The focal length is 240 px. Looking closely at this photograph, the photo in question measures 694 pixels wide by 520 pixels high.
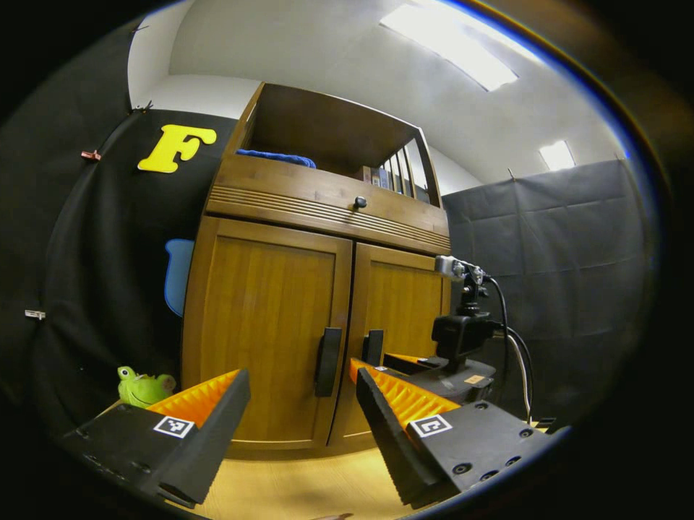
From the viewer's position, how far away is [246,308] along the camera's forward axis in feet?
1.048

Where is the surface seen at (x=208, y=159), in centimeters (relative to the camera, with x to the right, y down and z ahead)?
(-52.8, -47.0, 72.0)

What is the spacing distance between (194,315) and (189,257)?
1.593 feet

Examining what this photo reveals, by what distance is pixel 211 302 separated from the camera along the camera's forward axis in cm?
29.2

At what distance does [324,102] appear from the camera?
24.01 inches

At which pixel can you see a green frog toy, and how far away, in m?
[143,388], 0.250 m

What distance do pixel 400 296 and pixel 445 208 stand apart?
3.942ft

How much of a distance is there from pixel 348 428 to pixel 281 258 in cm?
41.4

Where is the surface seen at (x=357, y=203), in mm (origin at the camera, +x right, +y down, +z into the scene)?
(23, -123, 432)

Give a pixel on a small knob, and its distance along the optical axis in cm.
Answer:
(359,202), 43.3 cm

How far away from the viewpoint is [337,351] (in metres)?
0.343

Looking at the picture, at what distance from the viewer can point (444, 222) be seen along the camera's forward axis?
554 mm

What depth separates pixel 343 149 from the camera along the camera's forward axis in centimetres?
83.0

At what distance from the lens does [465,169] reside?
8.586 ft

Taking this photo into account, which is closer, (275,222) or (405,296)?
(275,222)

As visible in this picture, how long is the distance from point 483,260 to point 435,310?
2.910 ft

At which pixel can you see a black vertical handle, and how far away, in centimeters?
[328, 361], 33.5 centimeters

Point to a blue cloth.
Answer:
[275, 156]

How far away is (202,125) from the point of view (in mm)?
724

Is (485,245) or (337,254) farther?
(485,245)

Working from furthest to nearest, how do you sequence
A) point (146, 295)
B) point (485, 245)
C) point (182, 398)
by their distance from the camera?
point (485, 245) > point (146, 295) > point (182, 398)

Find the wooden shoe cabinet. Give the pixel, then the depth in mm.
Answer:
(273, 202), 371 mm
